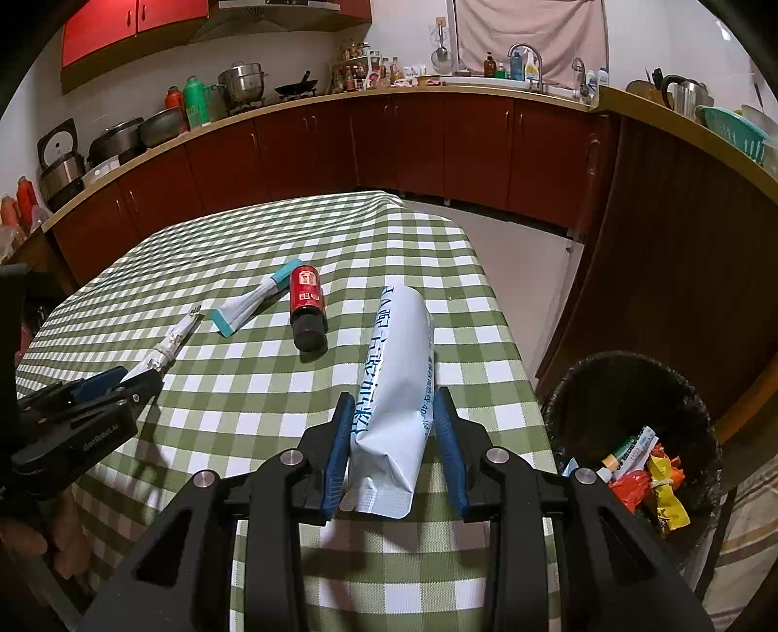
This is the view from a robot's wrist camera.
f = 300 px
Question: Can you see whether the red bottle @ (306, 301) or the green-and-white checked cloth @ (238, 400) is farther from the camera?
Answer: The red bottle

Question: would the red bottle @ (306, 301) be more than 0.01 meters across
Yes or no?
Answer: Yes

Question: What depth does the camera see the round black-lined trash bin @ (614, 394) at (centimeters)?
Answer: 24.0 centimeters

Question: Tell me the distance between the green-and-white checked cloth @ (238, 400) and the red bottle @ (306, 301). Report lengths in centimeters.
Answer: 7.6 centimeters

